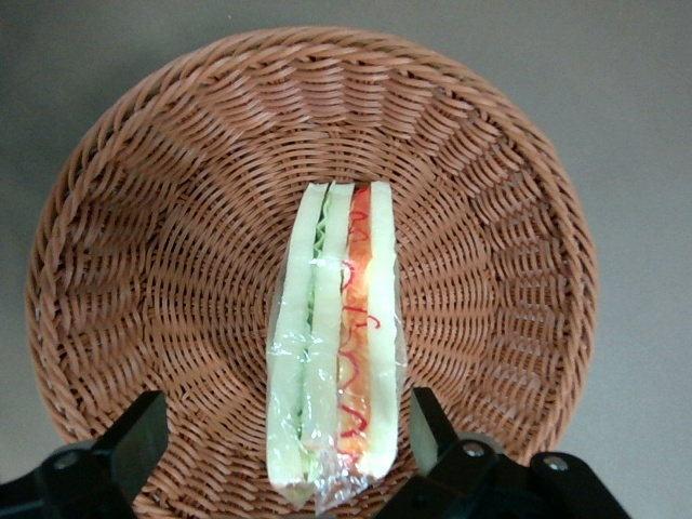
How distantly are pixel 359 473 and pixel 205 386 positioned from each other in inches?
5.35

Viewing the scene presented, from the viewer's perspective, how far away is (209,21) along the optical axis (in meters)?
0.239

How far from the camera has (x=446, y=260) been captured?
0.845 feet

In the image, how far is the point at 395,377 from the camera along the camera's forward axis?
0.168 m

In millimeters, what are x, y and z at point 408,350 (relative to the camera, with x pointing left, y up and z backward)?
(-37, -54, -264)

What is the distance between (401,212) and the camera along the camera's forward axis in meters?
0.250

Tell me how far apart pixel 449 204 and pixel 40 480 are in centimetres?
22.1

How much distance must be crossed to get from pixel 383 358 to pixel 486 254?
0.394 ft

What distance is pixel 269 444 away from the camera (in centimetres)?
15.6

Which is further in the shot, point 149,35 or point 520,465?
point 149,35

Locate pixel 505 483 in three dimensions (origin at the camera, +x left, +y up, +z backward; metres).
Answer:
(-0.038, -0.052, -0.100)

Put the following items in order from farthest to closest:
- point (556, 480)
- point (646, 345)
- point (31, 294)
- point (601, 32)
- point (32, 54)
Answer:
point (646, 345) > point (601, 32) > point (32, 54) > point (31, 294) > point (556, 480)

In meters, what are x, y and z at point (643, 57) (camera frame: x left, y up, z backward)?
(-0.189, 0.133, -0.267)

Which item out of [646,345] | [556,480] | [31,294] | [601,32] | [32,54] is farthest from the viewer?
[646,345]

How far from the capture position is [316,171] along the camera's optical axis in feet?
0.801

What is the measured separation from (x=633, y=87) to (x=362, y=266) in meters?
0.226

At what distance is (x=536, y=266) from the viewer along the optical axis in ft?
0.794

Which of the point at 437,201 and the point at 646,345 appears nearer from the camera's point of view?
the point at 437,201

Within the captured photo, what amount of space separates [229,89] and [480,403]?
230 mm

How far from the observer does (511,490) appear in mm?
100

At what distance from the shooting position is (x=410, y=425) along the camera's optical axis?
6.09 inches

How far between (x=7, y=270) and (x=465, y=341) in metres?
0.279

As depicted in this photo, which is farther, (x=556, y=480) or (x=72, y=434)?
(x=72, y=434)
